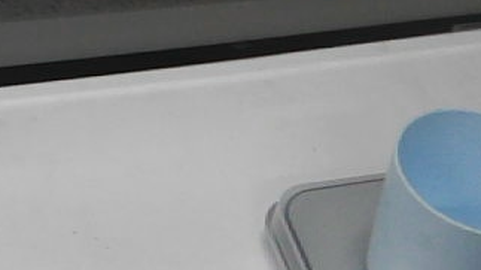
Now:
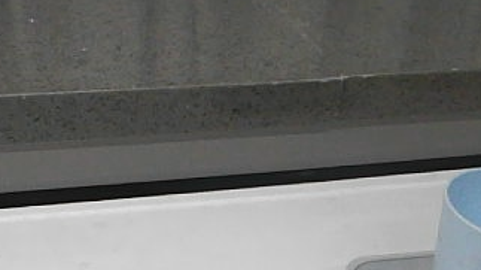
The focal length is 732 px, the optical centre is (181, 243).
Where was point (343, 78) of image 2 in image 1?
out of view
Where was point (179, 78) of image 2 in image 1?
out of view
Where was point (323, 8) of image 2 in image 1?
out of view
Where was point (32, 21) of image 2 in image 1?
out of view
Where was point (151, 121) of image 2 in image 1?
out of view
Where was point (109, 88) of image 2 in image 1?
out of view
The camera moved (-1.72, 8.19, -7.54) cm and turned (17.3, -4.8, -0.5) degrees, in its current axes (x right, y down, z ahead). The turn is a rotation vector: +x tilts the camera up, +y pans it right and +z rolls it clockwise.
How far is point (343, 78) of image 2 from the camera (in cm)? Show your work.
In image 1: out of view, so can't triangulate
Depth by eye: about 55.7 cm
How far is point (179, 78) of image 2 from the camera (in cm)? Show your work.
In image 1: out of view, so can't triangulate
Depth by eye: about 54.6 cm
